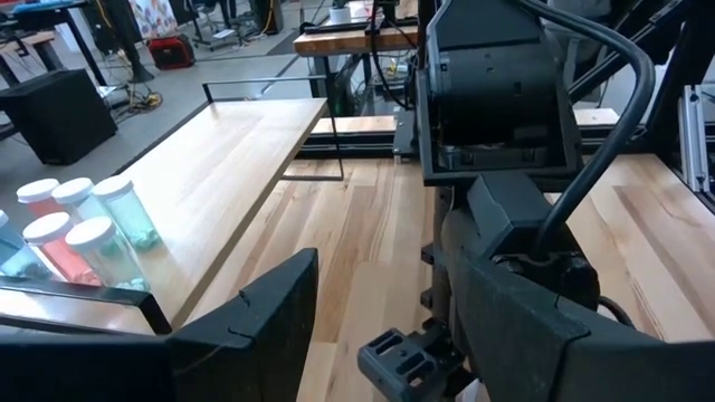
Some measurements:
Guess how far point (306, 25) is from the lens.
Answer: 1699mm.
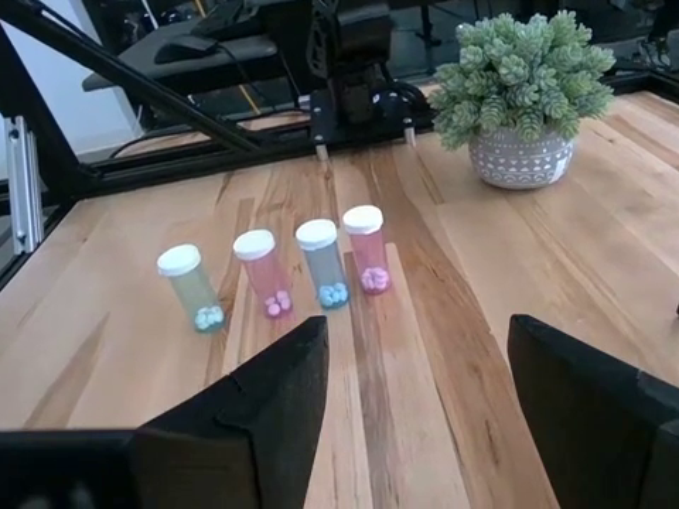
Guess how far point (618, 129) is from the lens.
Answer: 472mm.
